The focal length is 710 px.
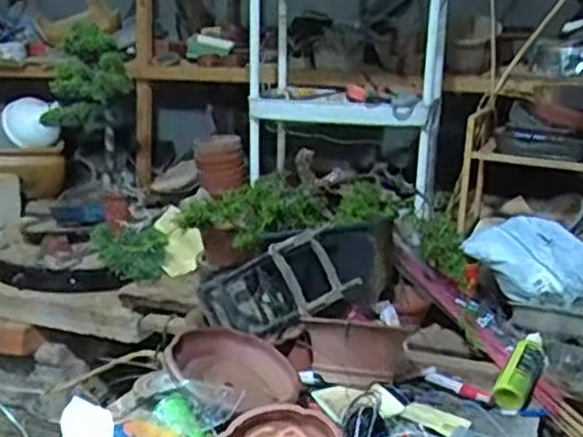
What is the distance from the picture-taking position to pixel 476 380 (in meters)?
0.894

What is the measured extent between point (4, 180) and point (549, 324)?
4.106 ft

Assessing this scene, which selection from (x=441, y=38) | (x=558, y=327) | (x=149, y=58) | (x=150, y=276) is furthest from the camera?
(x=149, y=58)

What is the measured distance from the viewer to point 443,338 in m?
1.006

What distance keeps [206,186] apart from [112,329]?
623 mm

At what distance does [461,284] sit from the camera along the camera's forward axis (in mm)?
994

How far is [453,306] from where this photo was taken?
1006mm

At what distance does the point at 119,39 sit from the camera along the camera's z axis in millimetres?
1797

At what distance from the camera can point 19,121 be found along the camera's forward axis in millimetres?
1736

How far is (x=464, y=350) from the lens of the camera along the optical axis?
3.151 ft

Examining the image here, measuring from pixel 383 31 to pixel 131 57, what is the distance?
0.614 meters

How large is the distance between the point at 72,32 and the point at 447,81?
0.762m

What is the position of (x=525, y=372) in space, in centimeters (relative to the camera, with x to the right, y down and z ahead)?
(28.4, 18.7, 84.7)

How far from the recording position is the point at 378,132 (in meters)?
1.238

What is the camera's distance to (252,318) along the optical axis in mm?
986

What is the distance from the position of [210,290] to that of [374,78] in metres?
0.645

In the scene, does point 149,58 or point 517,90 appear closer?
point 517,90

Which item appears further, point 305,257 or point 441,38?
point 441,38

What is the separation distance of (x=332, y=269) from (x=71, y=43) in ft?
2.619

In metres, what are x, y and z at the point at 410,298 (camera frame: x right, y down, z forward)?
(0.179, 0.121, 1.058)

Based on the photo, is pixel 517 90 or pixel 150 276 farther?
pixel 517 90

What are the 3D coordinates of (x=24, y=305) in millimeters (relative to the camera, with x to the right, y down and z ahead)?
(-462, 152, 1257)

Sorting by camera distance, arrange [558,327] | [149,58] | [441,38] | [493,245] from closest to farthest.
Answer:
[558,327] → [493,245] → [441,38] → [149,58]
